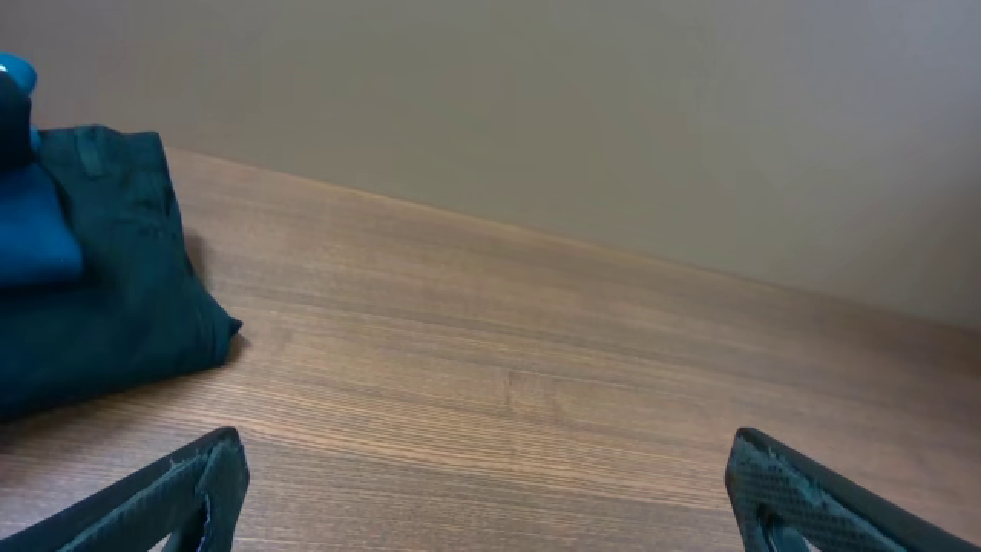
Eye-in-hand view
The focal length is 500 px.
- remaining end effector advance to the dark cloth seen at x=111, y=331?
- 148 mm.
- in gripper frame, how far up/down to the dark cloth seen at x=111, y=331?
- 68 mm down.
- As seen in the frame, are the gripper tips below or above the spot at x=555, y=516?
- Above.
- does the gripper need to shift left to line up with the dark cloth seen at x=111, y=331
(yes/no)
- Yes.
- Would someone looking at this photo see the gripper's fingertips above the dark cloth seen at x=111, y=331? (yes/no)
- No.
